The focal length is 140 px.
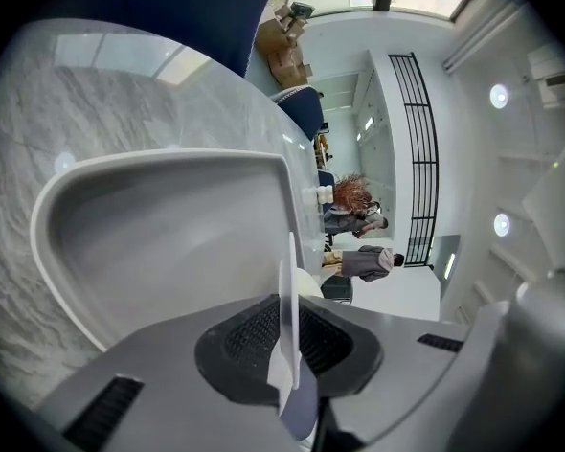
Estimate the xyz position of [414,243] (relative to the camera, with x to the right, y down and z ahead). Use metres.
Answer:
(3.731, 0.523, 3.260)

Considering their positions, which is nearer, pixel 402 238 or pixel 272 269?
pixel 272 269

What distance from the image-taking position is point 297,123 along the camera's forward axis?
48.3 centimetres

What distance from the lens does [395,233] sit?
11.193ft

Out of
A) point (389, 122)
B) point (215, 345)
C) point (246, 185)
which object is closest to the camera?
point (215, 345)

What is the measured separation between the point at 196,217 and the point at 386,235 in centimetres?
487.1

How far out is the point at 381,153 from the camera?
11.201ft

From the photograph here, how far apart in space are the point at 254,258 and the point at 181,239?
93 mm

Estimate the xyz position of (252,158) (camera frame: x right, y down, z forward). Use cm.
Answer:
(-3.3, -7.5, 14.9)

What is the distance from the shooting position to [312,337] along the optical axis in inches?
2.96

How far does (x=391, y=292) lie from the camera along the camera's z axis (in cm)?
274.6

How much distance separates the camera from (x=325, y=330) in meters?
0.067

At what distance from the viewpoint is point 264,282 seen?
18.8 cm

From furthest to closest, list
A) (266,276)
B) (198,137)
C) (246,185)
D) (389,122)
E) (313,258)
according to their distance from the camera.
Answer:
1. (389,122)
2. (313,258)
3. (266,276)
4. (246,185)
5. (198,137)

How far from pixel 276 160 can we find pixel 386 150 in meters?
4.466

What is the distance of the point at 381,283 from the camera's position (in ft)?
9.956

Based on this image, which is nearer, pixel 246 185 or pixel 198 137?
pixel 198 137

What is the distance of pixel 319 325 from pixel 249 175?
15.8cm

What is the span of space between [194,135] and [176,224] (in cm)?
8.4

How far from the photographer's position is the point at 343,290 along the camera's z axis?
108.92 inches

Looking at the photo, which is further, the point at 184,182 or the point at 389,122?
the point at 389,122

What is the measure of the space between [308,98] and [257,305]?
0.625 metres

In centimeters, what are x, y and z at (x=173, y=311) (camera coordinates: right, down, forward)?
(-7.3, 5.8, 7.6)
